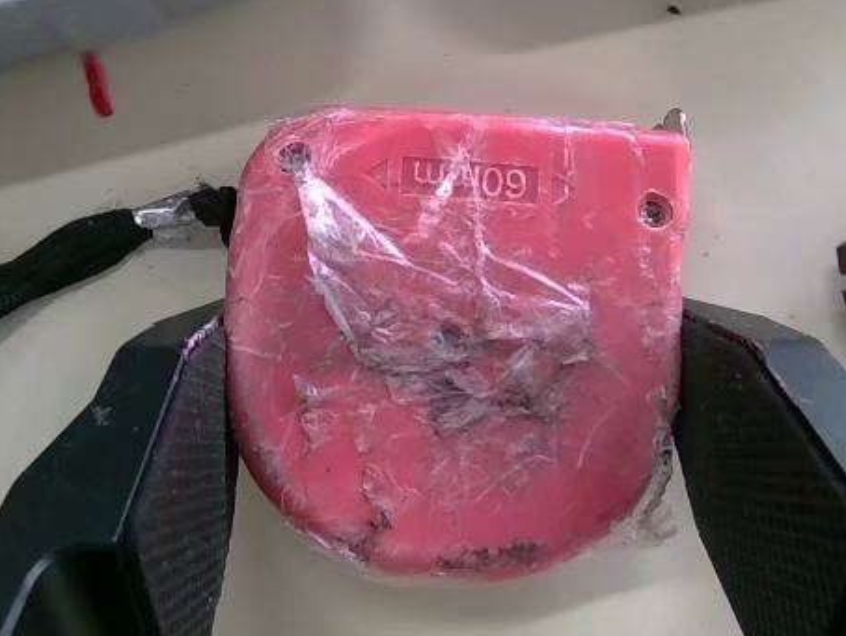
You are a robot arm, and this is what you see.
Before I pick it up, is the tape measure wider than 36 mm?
yes
